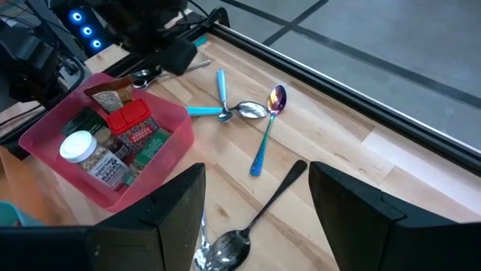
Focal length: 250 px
Operator: how long is the white-lidded jar near <84, 153>
[centimetres] Reply in plain English.
Robot: The maximum extent of the white-lidded jar near <84, 153> is roughly 9.8 cm.
Operator: How wide is the white-lidded jar near <84, 153> from the gripper's point of view in centimetres? Reply in plain English.
Robot: To fit around the white-lidded jar near <84, 153>, the fingers should spread 3.9 cm.
Operator: Between the dark-handled spoon near <229, 249> and the red box near <40, 140>, what's closest to the camera? Reply in plain English.
Robot: Checking the dark-handled spoon near <229, 249> against the red box near <40, 140>, the one with less depth is the dark-handled spoon.
